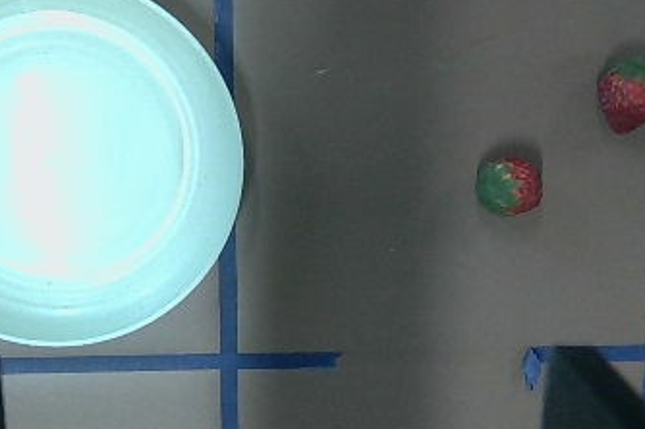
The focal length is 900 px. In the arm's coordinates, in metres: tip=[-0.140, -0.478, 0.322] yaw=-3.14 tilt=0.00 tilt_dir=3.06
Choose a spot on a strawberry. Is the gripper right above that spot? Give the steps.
Strawberry: at (630, 82)
Spot straight below the gripper: (239, 103)
Gap right in the picture ≈ 0.191 m
Gap up in the picture ≈ 0.012 m
Picture right, in the arm's axes = (cos(yaw), sin(yaw)) = (cos(-3.14), sin(-3.14)) = (-1.000, -0.002)
Picture up, in the arm's axes = (-sin(yaw), cos(yaw)) = (0.002, -1.000)
Move = gap right × picture right + gap up × picture up = 0.191 × (-1.000, -0.002) + 0.012 × (0.002, -1.000) = (-0.191, -0.012) m
Goal = tip + move = (-0.140, -0.478) + (-0.191, -0.012) = (-0.331, -0.490) m
Distance to move = √((-0.191)² + (-0.012)²) = 0.191 m
Lined up (within 0.02 m)? 0.191 ≥ 0.02, so no
